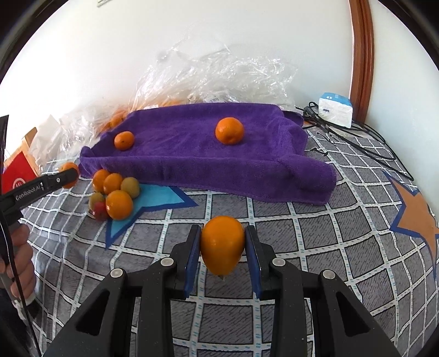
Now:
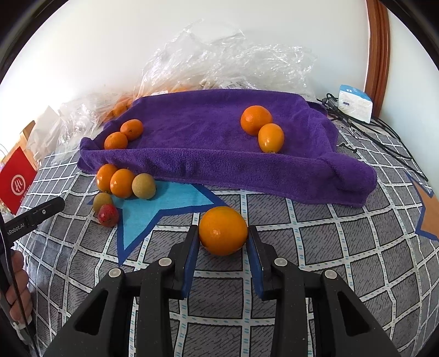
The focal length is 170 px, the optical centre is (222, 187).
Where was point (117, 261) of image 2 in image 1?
[104, 246]
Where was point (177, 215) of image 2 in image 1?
[155, 211]
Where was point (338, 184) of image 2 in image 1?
[295, 183]
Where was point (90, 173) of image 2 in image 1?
[88, 178]
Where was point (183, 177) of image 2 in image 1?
[162, 180]
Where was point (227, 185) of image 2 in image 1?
[197, 187]
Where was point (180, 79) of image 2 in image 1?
[170, 93]
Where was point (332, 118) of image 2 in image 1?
[310, 125]
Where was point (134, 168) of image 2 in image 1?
[123, 173]
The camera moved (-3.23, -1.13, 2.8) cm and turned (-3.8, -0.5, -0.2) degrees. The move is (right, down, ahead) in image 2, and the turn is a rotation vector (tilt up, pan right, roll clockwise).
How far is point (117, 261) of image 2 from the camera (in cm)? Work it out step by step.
Same point in image 1: (104, 246)
Lens distortion: too large to triangulate
Depth ≈ 11.6 cm
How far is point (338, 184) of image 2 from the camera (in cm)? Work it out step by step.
Same point in image 1: (295, 183)
Lens distortion: too large to triangulate
Depth ≈ 12.9 cm
